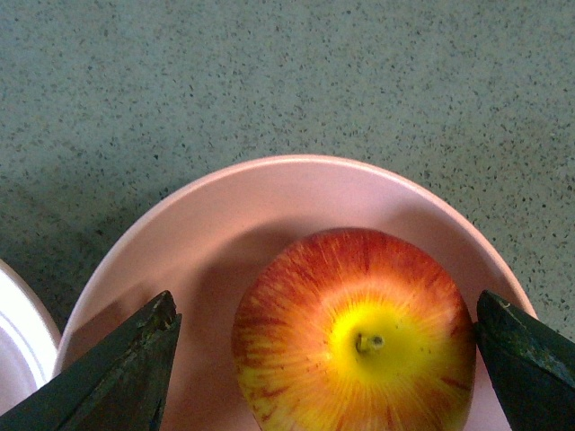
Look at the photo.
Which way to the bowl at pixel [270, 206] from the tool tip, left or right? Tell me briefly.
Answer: The lateral correction needed for the bowl at pixel [270, 206] is to the left.
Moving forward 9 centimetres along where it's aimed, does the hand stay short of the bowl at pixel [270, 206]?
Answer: no
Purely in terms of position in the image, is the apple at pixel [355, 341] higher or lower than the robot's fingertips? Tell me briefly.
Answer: The apple at pixel [355, 341] is lower in the image.
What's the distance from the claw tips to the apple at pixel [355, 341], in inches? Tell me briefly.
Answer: The distance separating the apple at pixel [355, 341] from the fingertips is 0.7 inches.
